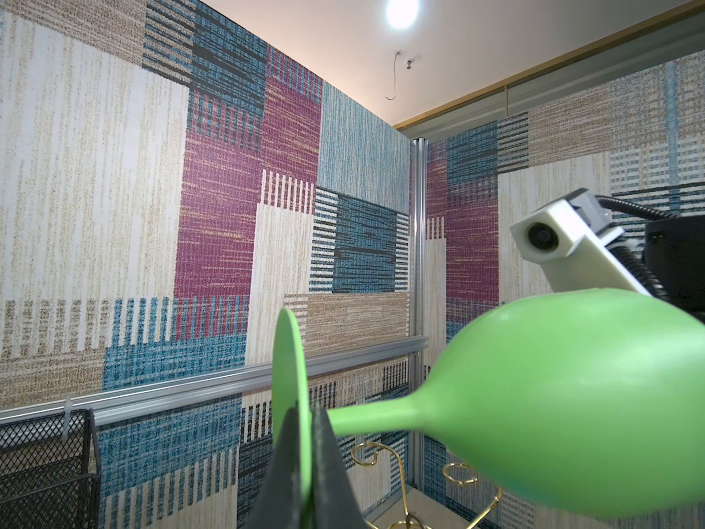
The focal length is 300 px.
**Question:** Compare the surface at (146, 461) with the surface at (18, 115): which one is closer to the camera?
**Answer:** the surface at (18, 115)

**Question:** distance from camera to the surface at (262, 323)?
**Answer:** 53.9 centimeters

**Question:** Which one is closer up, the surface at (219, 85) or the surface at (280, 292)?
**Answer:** the surface at (219, 85)

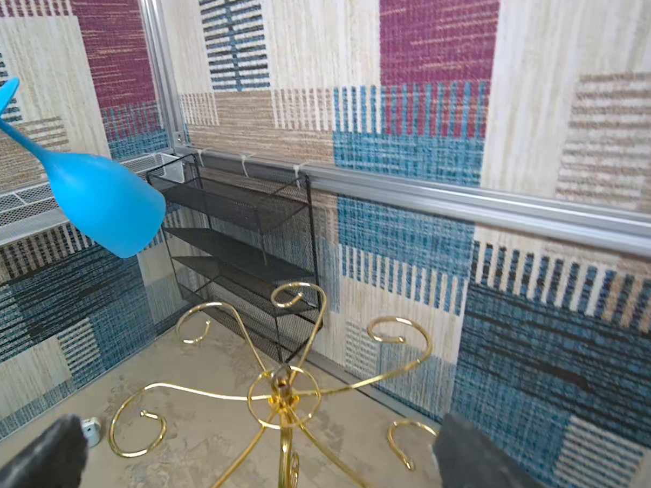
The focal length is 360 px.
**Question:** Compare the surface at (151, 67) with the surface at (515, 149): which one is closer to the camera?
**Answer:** the surface at (515, 149)

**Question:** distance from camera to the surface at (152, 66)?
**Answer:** 73.1 centimeters

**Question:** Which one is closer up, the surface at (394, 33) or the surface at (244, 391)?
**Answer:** the surface at (394, 33)

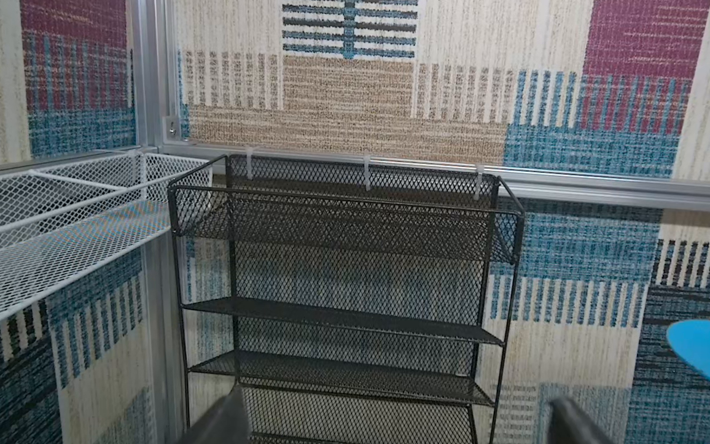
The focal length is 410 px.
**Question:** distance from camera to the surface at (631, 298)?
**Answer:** 52.8 centimeters

